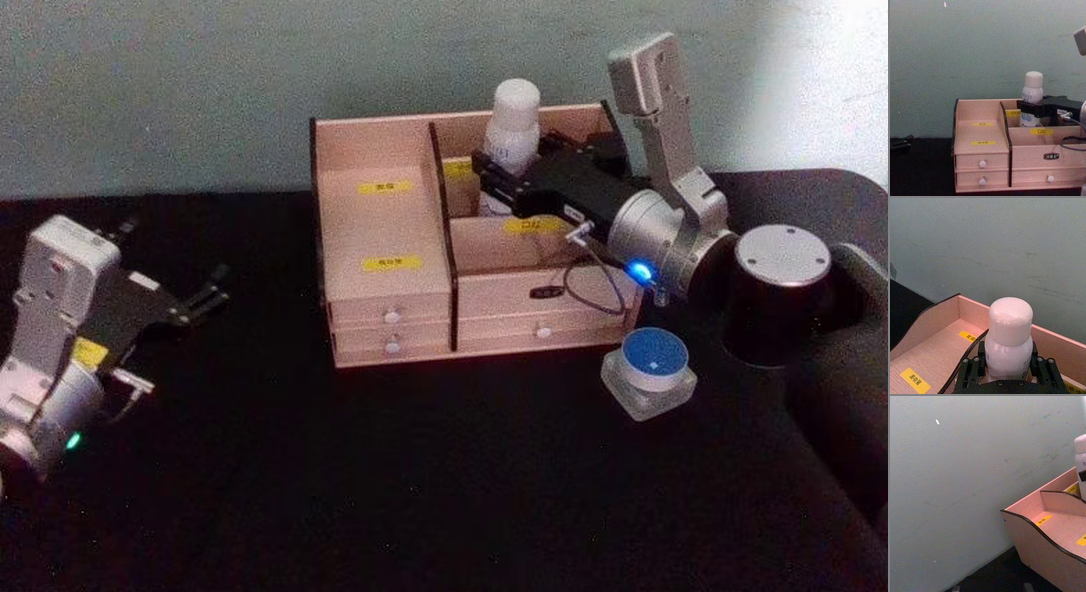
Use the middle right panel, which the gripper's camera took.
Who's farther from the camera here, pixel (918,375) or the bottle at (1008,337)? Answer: pixel (918,375)
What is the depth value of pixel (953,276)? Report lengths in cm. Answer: 45.2
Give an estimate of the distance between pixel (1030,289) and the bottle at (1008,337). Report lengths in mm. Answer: 210
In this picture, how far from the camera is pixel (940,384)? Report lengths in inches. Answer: 8.3
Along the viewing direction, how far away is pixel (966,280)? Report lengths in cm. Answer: 42.3
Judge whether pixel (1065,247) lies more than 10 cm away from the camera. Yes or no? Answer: Yes
